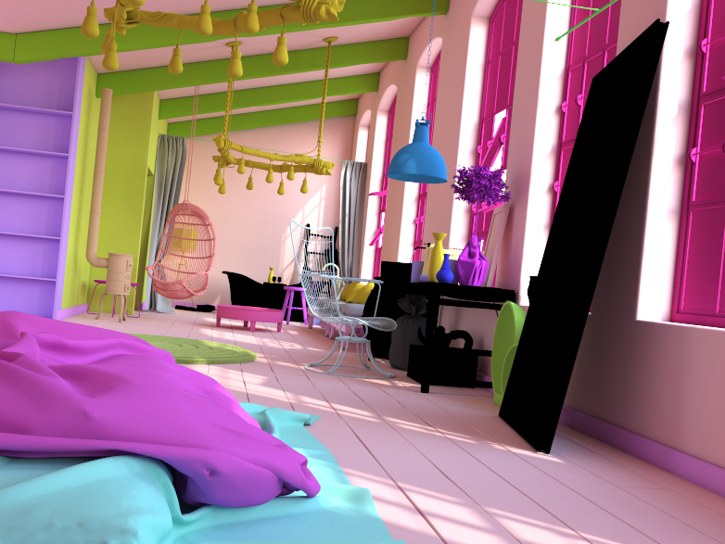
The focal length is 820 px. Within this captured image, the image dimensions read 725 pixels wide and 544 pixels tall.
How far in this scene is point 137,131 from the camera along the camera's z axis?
1145 centimetres

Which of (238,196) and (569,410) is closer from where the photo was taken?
(569,410)

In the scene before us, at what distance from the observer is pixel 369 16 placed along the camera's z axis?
8.98 m

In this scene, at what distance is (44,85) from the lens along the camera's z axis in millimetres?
9373

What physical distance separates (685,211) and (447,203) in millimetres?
4082

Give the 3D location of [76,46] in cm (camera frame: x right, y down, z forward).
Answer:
(-293, -231, 844)

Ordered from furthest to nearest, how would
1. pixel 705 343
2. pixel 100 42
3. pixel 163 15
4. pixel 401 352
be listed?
pixel 100 42 > pixel 401 352 > pixel 163 15 > pixel 705 343

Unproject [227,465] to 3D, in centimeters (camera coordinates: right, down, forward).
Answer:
(-37, 53, 225)

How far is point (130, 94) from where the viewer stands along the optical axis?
37.5 ft

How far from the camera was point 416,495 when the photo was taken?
118 inches

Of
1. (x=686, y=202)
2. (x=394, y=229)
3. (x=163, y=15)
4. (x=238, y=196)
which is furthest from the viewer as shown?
(x=238, y=196)

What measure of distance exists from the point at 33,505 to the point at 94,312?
986cm

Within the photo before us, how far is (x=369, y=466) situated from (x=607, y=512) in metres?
0.96

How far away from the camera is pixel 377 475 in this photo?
3259 mm

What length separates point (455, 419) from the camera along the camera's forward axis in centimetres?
491

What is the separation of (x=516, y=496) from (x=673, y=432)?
4.01 feet

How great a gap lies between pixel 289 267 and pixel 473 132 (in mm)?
7383

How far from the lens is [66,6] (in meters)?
7.79

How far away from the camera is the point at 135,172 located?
11453 mm

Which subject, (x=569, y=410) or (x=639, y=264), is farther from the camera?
(x=569, y=410)

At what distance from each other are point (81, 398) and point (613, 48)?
4527 mm

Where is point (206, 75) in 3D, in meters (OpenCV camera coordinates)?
(-2.02, -2.54, 10.66)

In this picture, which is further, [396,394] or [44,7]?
[44,7]
